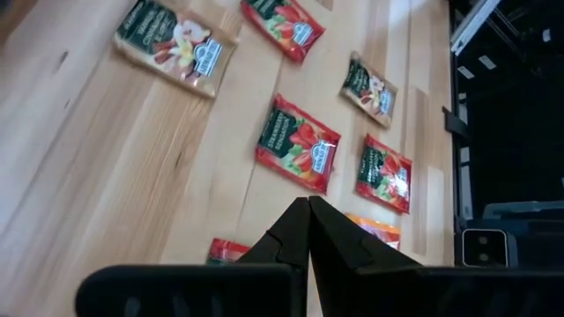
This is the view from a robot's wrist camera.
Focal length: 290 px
Robot self-check: advance 10in in gripper direction; still short of the red tea sachet at (296, 148)? (Y/N) -> N
Verify: TCP axis passes within 1.2in of the red tea sachet at (296, 148). (Y/N) -> Y
